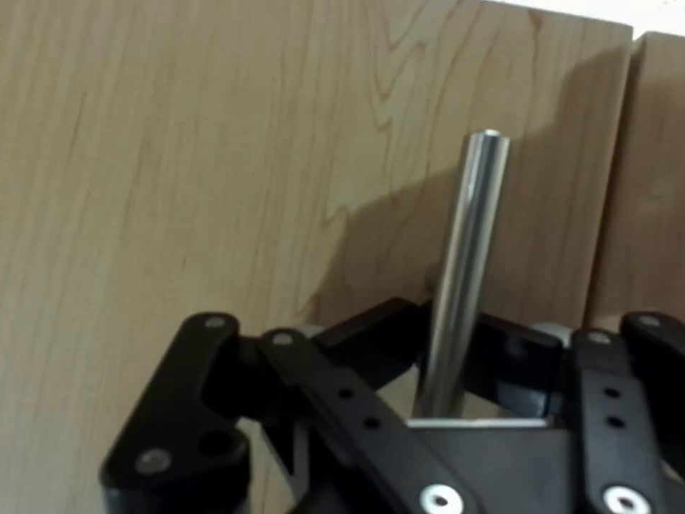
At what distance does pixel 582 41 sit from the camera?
0.167m

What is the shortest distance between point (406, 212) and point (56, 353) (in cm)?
11.7

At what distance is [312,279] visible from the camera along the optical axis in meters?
0.161

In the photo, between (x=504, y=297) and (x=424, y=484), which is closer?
(x=424, y=484)

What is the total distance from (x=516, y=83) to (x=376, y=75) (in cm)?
4.4

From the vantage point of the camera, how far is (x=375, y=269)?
6.38 inches

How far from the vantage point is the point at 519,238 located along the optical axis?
0.164 metres

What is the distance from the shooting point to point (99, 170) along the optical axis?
160 millimetres

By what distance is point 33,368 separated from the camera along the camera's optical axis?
0.157 m

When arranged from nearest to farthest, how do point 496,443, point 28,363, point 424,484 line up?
point 424,484
point 496,443
point 28,363

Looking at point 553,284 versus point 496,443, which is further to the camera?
point 553,284

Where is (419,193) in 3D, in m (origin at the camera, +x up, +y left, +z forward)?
(0.020, -0.024, 0.163)

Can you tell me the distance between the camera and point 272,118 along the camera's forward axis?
163 millimetres

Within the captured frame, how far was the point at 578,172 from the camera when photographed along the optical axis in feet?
0.542

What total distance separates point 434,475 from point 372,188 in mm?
103

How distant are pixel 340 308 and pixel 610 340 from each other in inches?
2.85

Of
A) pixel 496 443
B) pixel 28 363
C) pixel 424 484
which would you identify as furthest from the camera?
pixel 28 363

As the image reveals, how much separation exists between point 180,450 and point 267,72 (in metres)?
0.118

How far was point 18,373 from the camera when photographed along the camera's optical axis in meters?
0.157

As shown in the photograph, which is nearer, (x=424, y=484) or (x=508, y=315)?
(x=424, y=484)

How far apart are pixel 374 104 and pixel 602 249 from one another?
83 millimetres

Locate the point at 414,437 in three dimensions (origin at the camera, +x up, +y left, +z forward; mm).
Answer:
(-29, -11, 84)

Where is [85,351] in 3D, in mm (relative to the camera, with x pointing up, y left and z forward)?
(-29, 80, 158)
